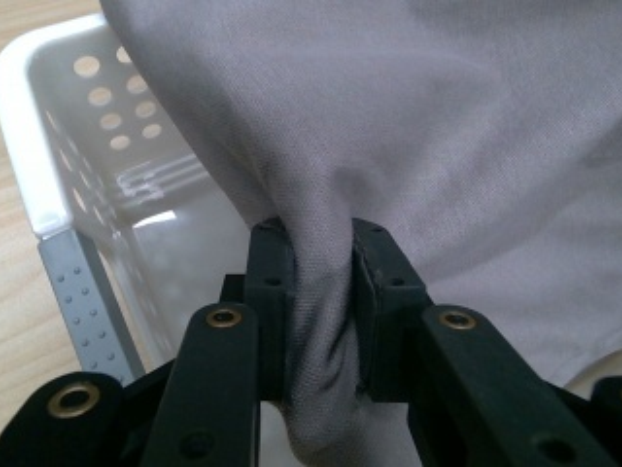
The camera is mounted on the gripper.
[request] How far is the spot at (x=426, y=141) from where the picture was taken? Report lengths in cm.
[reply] Approx. 12 cm
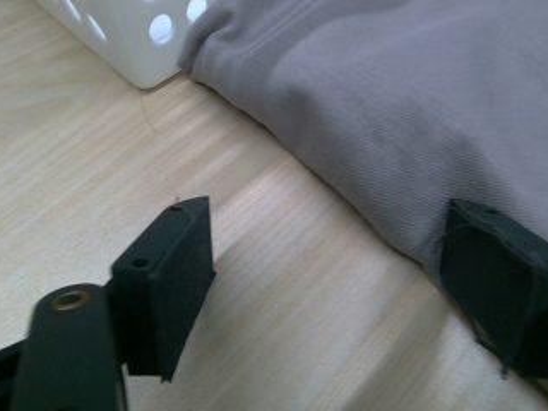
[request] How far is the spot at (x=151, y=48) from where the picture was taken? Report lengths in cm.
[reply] Approx. 13 cm
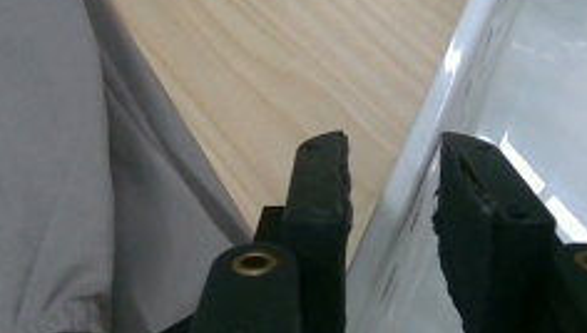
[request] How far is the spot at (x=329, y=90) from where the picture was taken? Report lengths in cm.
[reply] Approx. 20 cm
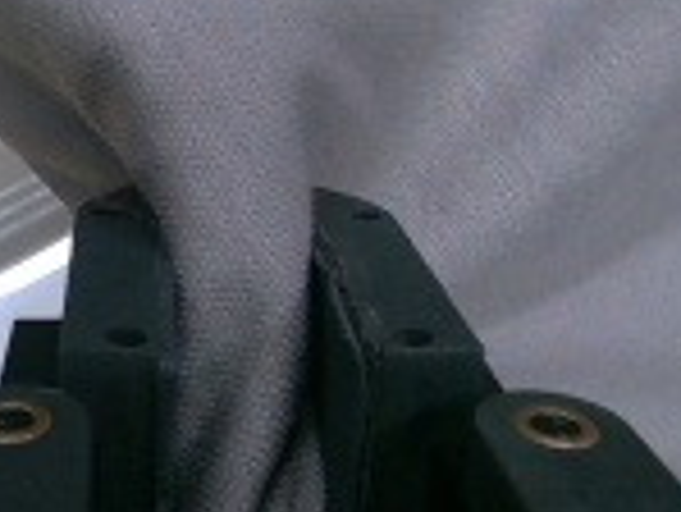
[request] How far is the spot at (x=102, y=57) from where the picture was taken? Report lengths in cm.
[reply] Approx. 9 cm
